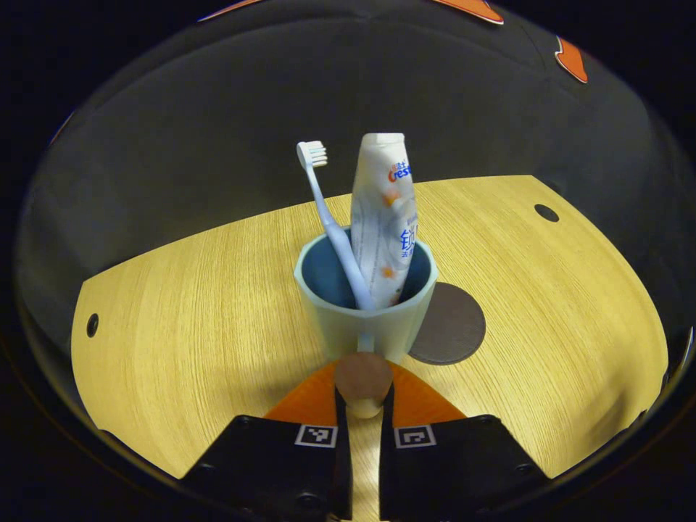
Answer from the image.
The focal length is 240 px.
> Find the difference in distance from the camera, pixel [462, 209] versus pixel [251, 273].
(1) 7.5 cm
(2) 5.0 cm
2
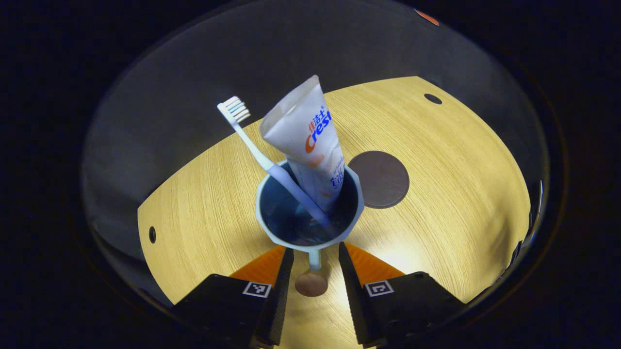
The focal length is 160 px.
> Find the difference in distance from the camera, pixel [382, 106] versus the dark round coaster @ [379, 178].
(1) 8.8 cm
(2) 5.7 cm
2
